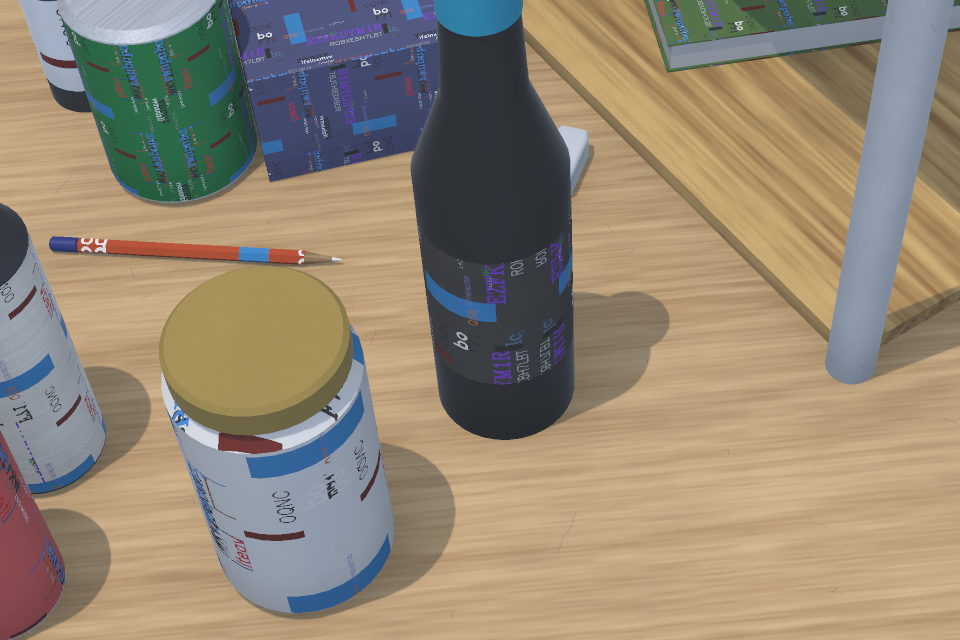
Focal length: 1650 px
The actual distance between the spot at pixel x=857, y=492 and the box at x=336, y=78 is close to 12 inches.
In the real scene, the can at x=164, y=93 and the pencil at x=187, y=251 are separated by 3 inches, point to point.
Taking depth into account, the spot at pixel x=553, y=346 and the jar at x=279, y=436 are 6 inches apart.
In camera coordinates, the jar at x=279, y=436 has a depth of 22 inches.
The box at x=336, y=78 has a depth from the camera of 30 inches.
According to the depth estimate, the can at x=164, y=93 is 29 inches from the camera.
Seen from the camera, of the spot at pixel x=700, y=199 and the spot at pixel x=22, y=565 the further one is the spot at pixel x=700, y=199.
